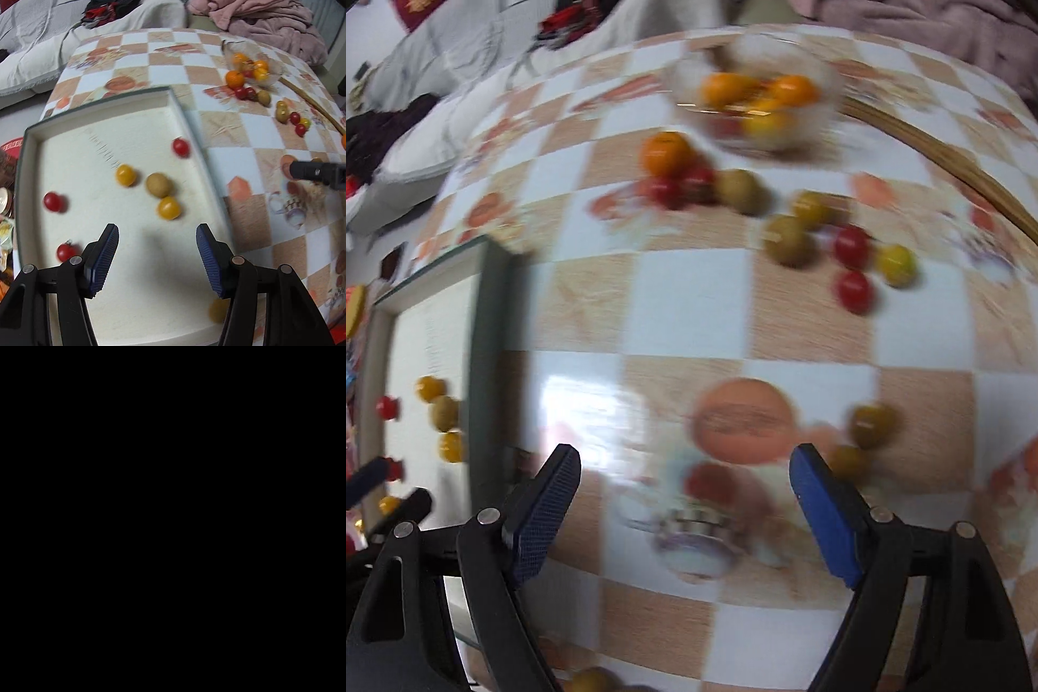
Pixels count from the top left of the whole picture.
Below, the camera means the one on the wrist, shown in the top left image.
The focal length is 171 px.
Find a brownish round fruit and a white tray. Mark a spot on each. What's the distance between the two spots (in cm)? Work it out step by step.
Brownish round fruit: at (159, 185), depth: about 15.5 cm
White tray: at (175, 105), depth: about 19.1 cm
Difference in the image plane: about 9.8 cm
Depth difference = 19.1 - 15.5 = 3.6 cm
Distance = sqrt(difference in the image plane^2 + depth difference^2) = sqrt(9.8^2 + 3.6^2) = 10.4 cm
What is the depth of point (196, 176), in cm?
18.3
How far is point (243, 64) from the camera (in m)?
0.238
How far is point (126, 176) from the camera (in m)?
0.165
